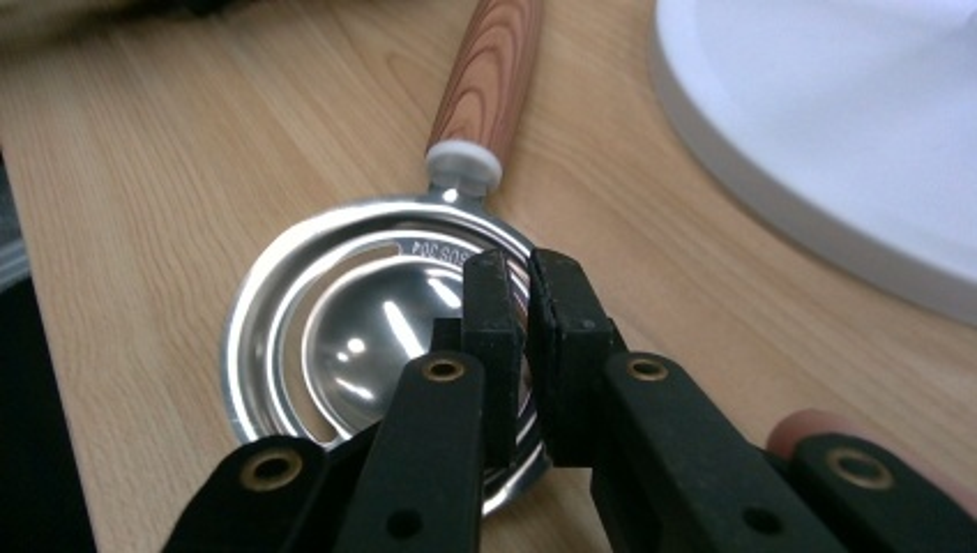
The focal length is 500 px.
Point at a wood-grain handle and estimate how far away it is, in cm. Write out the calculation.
Location: (489, 70)
Edge pixels: (452, 75), (524, 94)
Apparent span = sqrt((524 - 452)**2 + (94 - 75)**2) = 74 px
Actual span ~ 2.2 cm
Depth = focal length * actual span / apparent span = 500 * 2.2 / 74 = 14.9 cm
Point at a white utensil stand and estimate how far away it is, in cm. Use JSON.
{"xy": [830, 114], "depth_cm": 13.3}
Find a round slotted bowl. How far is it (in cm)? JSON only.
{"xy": [346, 330], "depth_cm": 10.0}
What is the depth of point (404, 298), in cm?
10.2
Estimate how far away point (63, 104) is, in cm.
17.8
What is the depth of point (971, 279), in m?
0.103
